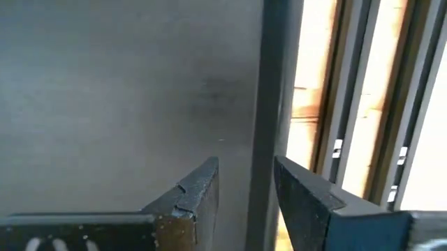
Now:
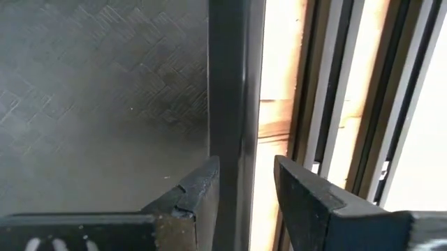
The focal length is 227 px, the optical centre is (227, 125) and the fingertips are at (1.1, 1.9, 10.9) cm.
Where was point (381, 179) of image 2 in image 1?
[400, 164]
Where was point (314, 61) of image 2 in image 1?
[339, 58]
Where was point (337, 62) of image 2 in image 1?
[356, 59]
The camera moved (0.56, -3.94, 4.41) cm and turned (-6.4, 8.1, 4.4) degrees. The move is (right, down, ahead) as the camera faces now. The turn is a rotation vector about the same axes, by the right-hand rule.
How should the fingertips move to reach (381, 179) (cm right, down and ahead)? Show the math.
Match in image 1: (400, 164)
Lens distortion: small
Without the rotation = (400, 164) rotated by (6.4, -8.1, -4.4) degrees = (354, 125)
Disparity in y = 125 − 179 = -54 px
Pixels from centre = 125 − 125 = 0 px
Depth = (focal length × move down − pixels from centre × move ahead) ÷ disparity = (227 × (-3.94) − 0 × 4.41) ÷ (-54) = (-894.38 − 0) ÷ (-54) = -894.38 ÷ (-54) = 16.6 cm
Right of the camera = (x − centre x) × depth ÷ focal length = (381 − 227) × 16.6 ÷ 227 = 11.3 cm
Down from the camera = (y − centre y) × depth ÷ focal length = (179 − 125) × 16.6 ÷ 227 = 3.9 cm
Offset = (right, down, depth) − fingertips = (11.3, 3.9, 16.6) − (1.1, 1.9, 10.9) = (10.2, 2.0, 5.7) cm
Between the fingers? no
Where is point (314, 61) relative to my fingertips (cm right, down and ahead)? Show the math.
Match in image 1: (339, 58)
Lens distortion: small
Without the rotation = (339, 58) rotated by (6.4, -8.1, -4.4) degrees = (299, 27)
Disparity in y = 27 − 61 = -34 px
Pixels from centre = 27 − 125 = -98 px
Depth = (focal length × move down − pixels from centre × move ahead) ÷ disparity = (227 × (-3.94) − (-98) × 4.41) ÷ (-34) = (-894.38 − (-432.18)) ÷ (-34) = -462.2 ÷ (-34) = 13.6 cm
Right of the camera = (x − centre x) × depth ÷ focal length = (314 − 227) × 13.6 ÷ 227 = 5.2 cm
Down from the camera = (y − centre y) × depth ÷ focal length = (61 − 125) × 13.6 ÷ 227 = -3.8 cm
Offset = (right, down, depth) − fingertips = (5.2, -3.8, 13.6) − (1.1, 1.9, 10.9) = (4.1, -5.7, 2.7) cm
Between the fingers? no
